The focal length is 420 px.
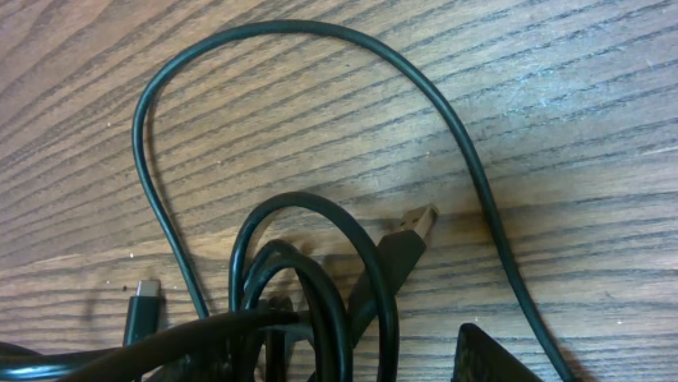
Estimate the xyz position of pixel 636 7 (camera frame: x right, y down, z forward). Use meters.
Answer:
(0.085, -0.052, 0.114)

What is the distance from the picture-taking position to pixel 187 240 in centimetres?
17.3

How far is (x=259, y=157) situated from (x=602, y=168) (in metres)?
0.115

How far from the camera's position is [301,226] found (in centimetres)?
15.4

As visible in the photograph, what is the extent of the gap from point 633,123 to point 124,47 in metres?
0.193

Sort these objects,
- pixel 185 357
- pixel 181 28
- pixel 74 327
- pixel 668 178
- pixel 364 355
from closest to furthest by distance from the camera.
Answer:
1. pixel 185 357
2. pixel 668 178
3. pixel 364 355
4. pixel 181 28
5. pixel 74 327

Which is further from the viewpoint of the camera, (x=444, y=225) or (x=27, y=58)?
(x=27, y=58)

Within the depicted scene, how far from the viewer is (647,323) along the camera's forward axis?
11.6cm

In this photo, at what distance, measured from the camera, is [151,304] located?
0.582ft

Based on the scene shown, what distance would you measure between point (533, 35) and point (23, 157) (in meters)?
0.230

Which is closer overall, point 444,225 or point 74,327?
point 444,225

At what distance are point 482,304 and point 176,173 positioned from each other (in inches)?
5.04

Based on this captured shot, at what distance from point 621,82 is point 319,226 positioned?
0.105 metres

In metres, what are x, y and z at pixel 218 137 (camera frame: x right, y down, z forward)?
(-0.047, -0.021, 0.165)

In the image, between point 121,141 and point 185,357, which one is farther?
point 121,141

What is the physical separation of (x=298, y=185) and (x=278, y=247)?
0.023 metres

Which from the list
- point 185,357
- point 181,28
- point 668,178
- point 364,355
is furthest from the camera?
point 181,28

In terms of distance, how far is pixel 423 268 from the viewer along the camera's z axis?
139 millimetres

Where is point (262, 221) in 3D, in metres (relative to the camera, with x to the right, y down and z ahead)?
(-0.029, 0.012, 0.160)

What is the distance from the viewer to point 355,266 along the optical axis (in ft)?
0.482

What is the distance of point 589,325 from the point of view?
0.122 metres

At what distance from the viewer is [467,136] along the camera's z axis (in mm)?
131

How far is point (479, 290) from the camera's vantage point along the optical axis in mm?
132
